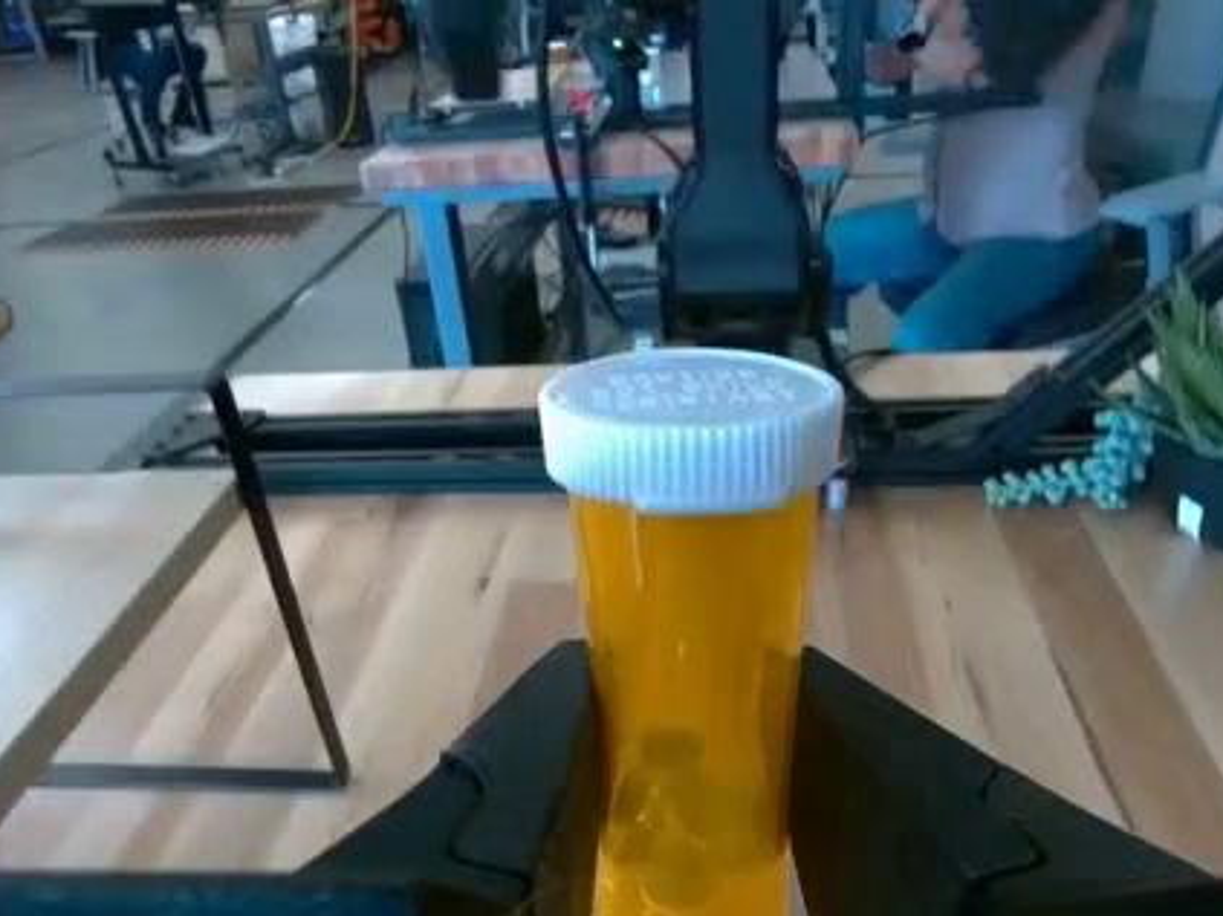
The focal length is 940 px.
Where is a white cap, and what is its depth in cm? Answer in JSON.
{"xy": [686, 429], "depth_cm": 7.7}
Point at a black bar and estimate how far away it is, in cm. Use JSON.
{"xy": [224, 403], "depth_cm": 28.7}
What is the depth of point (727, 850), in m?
0.093
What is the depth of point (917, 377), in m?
0.656
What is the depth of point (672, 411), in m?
0.081
